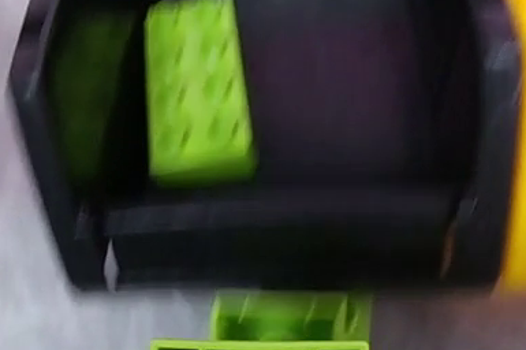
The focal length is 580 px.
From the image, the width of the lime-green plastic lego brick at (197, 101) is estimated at 3.2 cm.
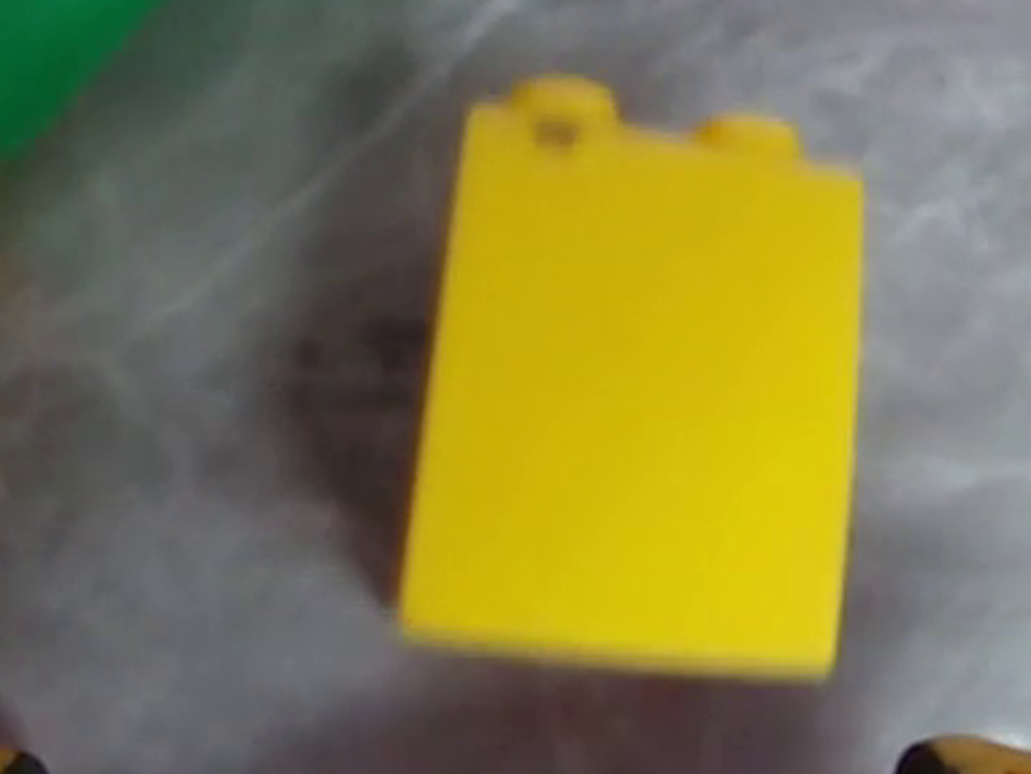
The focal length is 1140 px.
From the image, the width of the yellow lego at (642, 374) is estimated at 3.1 cm.
